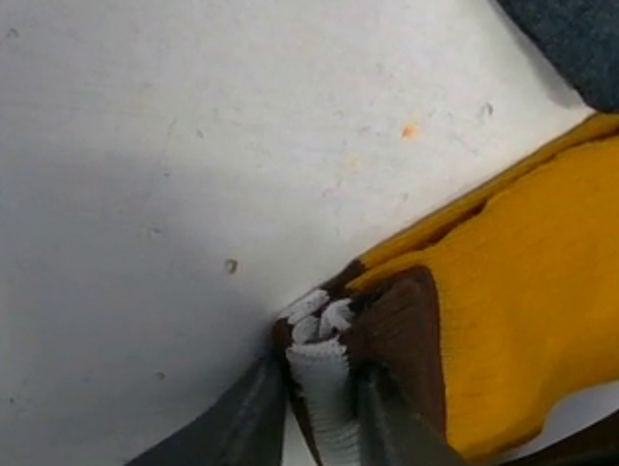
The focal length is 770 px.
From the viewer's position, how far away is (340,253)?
151mm

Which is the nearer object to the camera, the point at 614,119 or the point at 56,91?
the point at 56,91

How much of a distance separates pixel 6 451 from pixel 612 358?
0.164 meters

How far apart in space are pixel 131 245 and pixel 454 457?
0.061m

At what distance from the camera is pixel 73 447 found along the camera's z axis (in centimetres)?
13.1

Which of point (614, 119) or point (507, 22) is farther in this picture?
point (614, 119)

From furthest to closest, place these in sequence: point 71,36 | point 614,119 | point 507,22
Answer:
point 614,119 > point 507,22 > point 71,36

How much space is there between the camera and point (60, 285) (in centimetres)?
11.9

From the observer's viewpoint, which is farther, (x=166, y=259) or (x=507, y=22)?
(x=507, y=22)

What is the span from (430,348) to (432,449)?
0.198 ft

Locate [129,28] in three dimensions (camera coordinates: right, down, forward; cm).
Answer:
(-2.5, -2.8, 11.2)

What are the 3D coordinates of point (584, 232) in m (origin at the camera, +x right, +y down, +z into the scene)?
(0.069, 0.000, 0.191)

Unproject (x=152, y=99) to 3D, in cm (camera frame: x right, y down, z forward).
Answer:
(-2.3, -2.0, 11.7)

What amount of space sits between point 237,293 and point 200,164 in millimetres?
26

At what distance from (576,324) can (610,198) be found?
0.117 feet

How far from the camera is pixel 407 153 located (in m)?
0.152

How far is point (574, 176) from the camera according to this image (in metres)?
0.181

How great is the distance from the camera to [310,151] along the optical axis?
13.8cm

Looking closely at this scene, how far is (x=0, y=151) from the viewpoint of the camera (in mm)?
107

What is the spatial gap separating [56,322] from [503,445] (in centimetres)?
12.6

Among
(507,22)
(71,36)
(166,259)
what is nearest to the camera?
(71,36)

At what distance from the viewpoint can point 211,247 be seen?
0.437ft

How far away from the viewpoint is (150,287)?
12.9 centimetres
